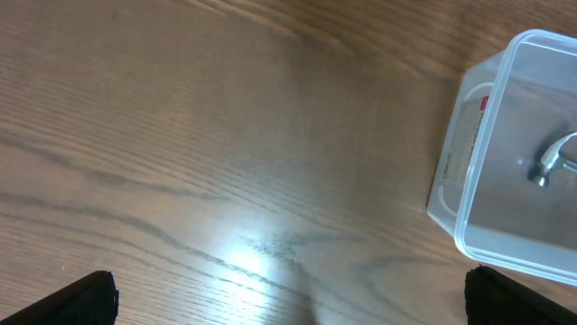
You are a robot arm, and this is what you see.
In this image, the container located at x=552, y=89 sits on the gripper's right.
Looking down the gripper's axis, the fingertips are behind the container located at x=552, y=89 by 28cm.
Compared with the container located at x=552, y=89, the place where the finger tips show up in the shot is lower.
